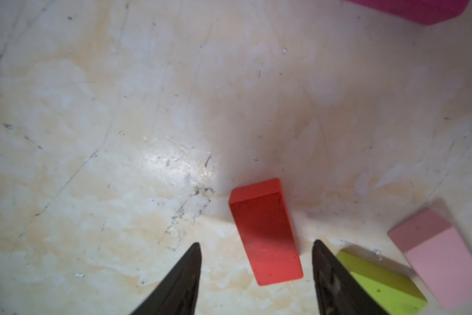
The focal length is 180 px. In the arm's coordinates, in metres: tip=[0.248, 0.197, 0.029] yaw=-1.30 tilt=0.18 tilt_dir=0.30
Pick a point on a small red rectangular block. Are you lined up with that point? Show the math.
Small red rectangular block: pixel (264, 231)
Going straight down, the gripper lands at: (253, 244)
Error right in the image ≈ 0.006 m
Error up in the image ≈ 0.009 m
Image right, in the arm's axes = (cos(yaw), sin(yaw)) = (cos(-1.30), sin(-1.30)) = (0.267, -0.964)
Image up, in the arm's axes = (-sin(yaw), cos(yaw)) = (0.964, 0.267)
Move = error right * image right + error up * image up = 0.006 * (0.267, -0.964) + 0.009 * (0.964, 0.267) = (0.010, -0.003) m
Target = tip + move = (0.248, 0.197) + (0.010, -0.003) = (0.258, 0.194) m
Length of the move = sqrt(0.010^2 + (-0.003)^2) = 0.010 m
Lined up (within 0.02 m)? 0.010 < 0.02, so yes
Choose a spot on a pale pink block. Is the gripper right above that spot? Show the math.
Pale pink block: pixel (436, 259)
Going straight down, the gripper lands at: (253, 244)
Error right in the image ≈ 0.109 m
Error up in the image ≈ -0.010 m
Image right, in the arm's axes = (cos(yaw), sin(yaw)) = (cos(-1.30), sin(-1.30)) = (0.267, -0.964)
Image up, in the arm's axes = (-sin(yaw), cos(yaw)) = (0.964, 0.267)
Move = error right * image right + error up * image up = 0.109 * (0.267, -0.964) + (-0.010) * (0.964, 0.267) = (0.019, -0.108) m
Target = tip + move = (0.248, 0.197) + (0.019, -0.108) = (0.267, 0.089) m
Length of the move = sqrt(0.019^2 + (-0.108)^2) = 0.110 m
Lined up (within 0.02 m)? 0.110 >= 0.02, so no
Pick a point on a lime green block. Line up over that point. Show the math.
Lime green block: pixel (382, 286)
Going straight down, the gripper lands at: (253, 244)
Error right in the image ≈ 0.083 m
Error up in the image ≈ -0.031 m
Image right, in the arm's axes = (cos(yaw), sin(yaw)) = (cos(-1.30), sin(-1.30)) = (0.267, -0.964)
Image up, in the arm's axes = (-sin(yaw), cos(yaw)) = (0.964, 0.267)
Move = error right * image right + error up * image up = 0.083 * (0.267, -0.964) + (-0.031) * (0.964, 0.267) = (-0.008, -0.088) m
Target = tip + move = (0.248, 0.197) + (-0.008, -0.088) = (0.240, 0.109) m
Length of the move = sqrt((-0.008)^2 + (-0.088)^2) = 0.088 m
Lined up before the move (within 0.02 m)? 0.088 >= 0.02, so no
